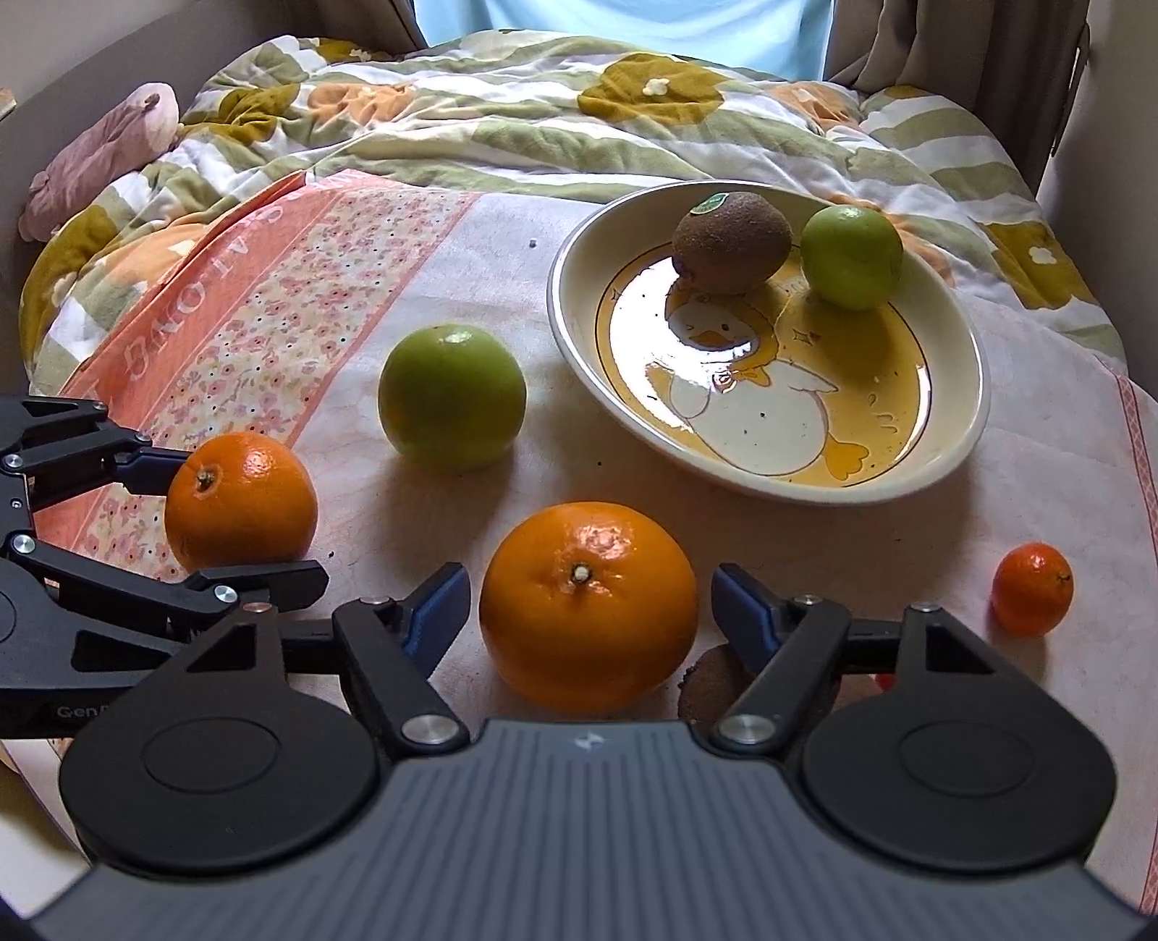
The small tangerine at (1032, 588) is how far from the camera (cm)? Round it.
Maybe 14 centimetres.

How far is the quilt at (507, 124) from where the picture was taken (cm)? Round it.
About 72 centimetres from the camera.

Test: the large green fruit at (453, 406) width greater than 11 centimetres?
No

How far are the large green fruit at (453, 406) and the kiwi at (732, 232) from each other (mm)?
Straight line: 142 millimetres.

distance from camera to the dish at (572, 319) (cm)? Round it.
Somewhere near 21 centimetres.

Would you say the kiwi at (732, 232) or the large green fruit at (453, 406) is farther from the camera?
That's the kiwi.

